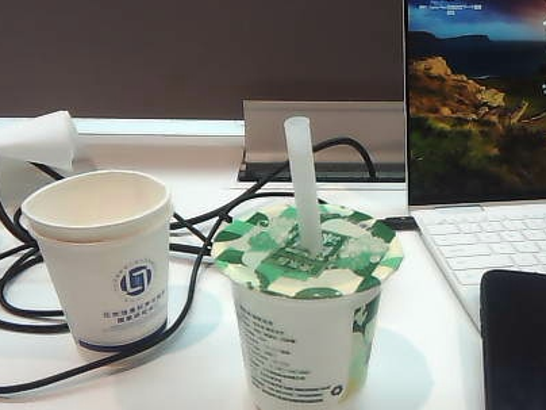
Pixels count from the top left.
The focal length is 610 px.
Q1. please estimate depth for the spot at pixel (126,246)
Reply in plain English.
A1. The photo places the spot at pixel (126,246) at a depth of 0.33 metres.

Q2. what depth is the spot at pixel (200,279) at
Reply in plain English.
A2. The spot at pixel (200,279) appears at a camera distance of 0.46 metres.

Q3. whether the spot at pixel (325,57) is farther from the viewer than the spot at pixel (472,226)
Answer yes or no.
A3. Yes

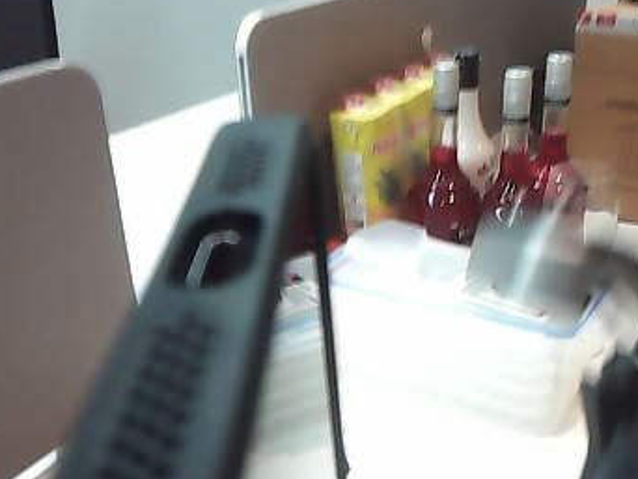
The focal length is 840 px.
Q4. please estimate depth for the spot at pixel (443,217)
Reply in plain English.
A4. The photo places the spot at pixel (443,217) at a depth of 1.00 metres.

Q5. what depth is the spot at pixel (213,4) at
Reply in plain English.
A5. The spot at pixel (213,4) appears at a camera distance of 2.71 metres.

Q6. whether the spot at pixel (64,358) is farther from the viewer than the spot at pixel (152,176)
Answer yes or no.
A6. No

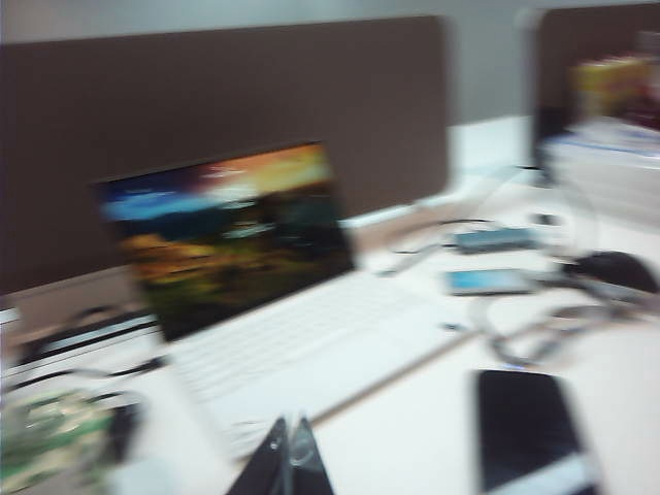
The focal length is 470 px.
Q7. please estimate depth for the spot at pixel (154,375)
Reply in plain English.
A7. The photo places the spot at pixel (154,375) at a depth of 0.50 metres.

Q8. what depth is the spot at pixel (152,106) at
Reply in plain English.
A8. The spot at pixel (152,106) appears at a camera distance of 0.64 metres.

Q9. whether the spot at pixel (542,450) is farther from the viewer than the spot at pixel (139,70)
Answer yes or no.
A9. No

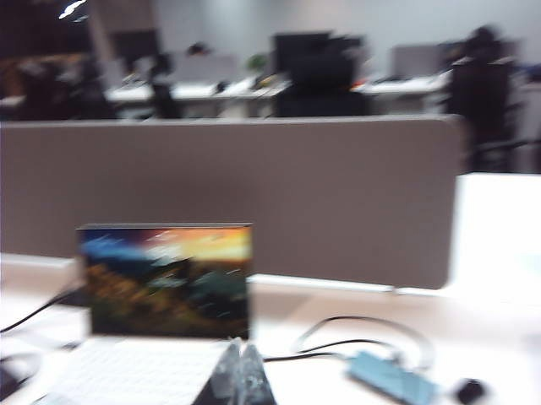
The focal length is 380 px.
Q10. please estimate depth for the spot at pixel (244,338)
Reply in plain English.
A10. The photo places the spot at pixel (244,338) at a depth of 0.65 metres.

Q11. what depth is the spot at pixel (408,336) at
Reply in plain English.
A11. The spot at pixel (408,336) appears at a camera distance of 0.64 metres.

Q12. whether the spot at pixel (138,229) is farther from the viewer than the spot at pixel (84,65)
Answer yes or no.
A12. No

